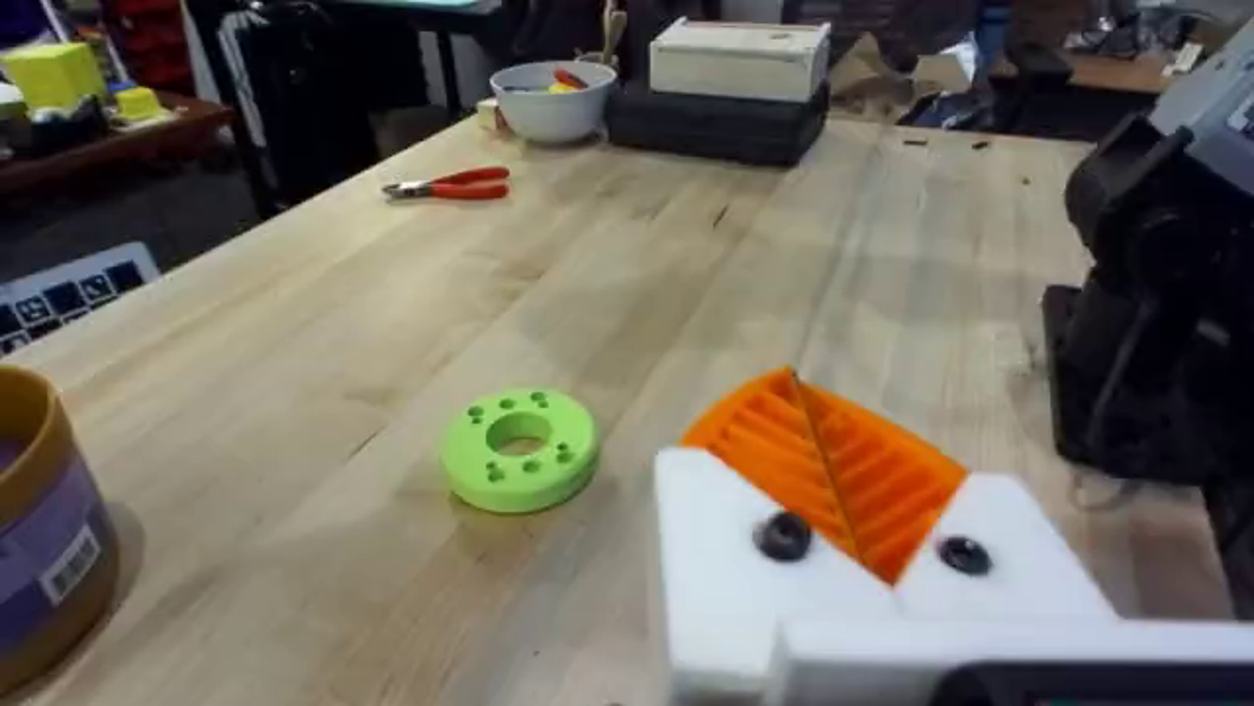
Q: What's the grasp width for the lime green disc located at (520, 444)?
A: 9 cm
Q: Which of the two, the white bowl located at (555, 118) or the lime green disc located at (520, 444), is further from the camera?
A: the white bowl
